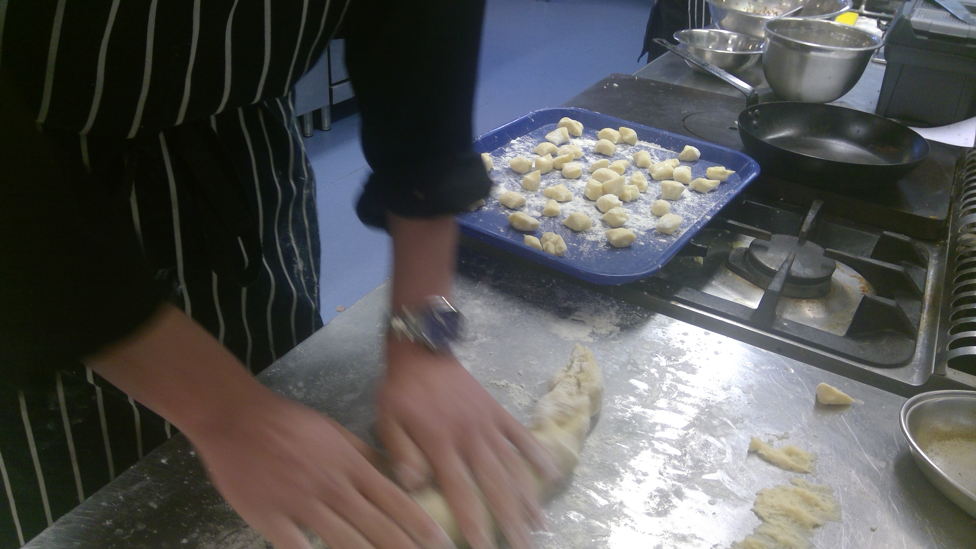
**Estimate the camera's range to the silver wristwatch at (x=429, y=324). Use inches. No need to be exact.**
28 in

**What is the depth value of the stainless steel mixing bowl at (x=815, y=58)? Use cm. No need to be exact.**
129 cm

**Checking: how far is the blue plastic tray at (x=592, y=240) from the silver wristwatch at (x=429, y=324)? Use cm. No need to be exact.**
33 cm

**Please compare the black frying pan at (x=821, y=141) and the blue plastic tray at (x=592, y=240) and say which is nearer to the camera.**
the blue plastic tray

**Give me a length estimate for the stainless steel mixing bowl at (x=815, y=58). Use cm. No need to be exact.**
21 cm

